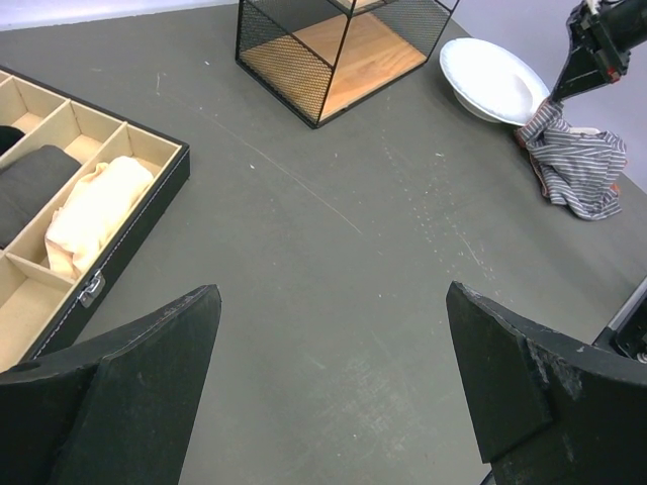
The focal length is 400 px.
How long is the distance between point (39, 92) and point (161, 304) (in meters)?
0.246

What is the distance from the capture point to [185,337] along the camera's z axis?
0.382ft

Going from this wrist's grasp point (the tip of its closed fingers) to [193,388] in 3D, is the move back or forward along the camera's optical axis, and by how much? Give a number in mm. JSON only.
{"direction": "back", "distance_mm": 26}

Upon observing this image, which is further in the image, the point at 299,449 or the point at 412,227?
the point at 412,227

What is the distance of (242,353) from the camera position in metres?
0.357

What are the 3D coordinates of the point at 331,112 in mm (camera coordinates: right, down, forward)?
(3, -177, 536)

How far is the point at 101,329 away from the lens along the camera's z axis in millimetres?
334

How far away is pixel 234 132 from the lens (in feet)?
1.594

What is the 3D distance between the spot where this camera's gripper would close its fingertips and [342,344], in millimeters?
251

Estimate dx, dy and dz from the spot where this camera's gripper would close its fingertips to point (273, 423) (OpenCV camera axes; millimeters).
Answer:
(-48, 135, 185)

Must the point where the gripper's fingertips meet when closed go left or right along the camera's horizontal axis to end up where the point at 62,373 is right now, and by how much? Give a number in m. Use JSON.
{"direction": "left", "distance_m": 0.047}

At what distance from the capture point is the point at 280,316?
15.12 inches

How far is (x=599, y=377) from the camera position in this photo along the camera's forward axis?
0.064 meters

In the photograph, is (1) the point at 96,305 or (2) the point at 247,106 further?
(2) the point at 247,106

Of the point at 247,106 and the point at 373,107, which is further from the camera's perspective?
the point at 373,107

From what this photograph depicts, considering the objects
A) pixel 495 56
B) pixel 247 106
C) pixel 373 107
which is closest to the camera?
pixel 247 106

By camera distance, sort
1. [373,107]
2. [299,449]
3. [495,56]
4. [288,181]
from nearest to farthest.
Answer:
[299,449], [288,181], [373,107], [495,56]

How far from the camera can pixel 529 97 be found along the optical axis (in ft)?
2.200

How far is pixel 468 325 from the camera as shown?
0.125 meters

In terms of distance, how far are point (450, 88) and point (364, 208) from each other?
13.07 inches

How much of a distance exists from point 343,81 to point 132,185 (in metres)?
0.351

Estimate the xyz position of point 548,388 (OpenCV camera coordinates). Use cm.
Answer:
(4.4, 2.9, 7.8)

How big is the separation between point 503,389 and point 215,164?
0.416 m

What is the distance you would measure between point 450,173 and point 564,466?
0.519 meters

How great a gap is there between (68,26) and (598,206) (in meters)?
0.778

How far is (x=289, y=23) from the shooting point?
610 mm

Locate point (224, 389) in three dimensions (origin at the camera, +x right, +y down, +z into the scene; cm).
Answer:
(-8.9, 12.6, 33.8)
